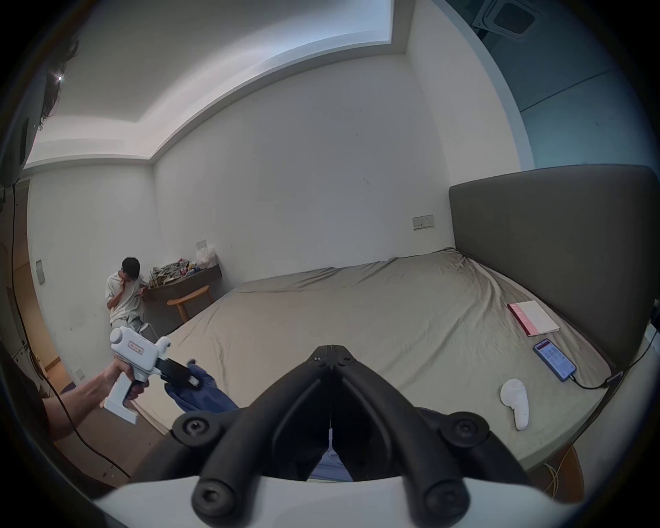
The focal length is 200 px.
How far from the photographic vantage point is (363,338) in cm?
66.3

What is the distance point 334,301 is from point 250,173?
1382 millimetres

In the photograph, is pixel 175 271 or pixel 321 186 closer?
pixel 321 186

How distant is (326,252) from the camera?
1633 millimetres

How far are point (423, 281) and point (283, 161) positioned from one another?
1.42 meters

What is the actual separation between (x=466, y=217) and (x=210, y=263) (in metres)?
2.28

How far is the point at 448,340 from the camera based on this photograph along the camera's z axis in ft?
1.71

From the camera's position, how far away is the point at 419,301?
80.1 centimetres

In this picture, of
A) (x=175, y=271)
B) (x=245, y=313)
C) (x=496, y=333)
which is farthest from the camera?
(x=175, y=271)

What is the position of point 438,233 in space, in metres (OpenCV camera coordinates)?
(0.875, -0.250, 1.420)

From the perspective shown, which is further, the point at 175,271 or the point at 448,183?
the point at 175,271

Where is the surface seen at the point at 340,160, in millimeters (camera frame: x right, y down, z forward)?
(78, -828, 1403)

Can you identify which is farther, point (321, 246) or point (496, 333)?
point (321, 246)

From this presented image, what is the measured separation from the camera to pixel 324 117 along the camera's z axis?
131.7 centimetres

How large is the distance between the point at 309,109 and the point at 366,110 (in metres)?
0.49

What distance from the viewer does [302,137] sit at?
1.40 m

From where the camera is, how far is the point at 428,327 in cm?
61.8

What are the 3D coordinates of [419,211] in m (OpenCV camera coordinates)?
(0.704, -0.422, 1.403)

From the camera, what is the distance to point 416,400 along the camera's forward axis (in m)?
0.36

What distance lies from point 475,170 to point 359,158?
2.892 ft

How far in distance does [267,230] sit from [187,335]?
3.597 feet

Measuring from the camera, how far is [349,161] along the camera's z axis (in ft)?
4.58

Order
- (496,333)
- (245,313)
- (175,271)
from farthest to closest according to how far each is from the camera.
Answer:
(175,271), (245,313), (496,333)
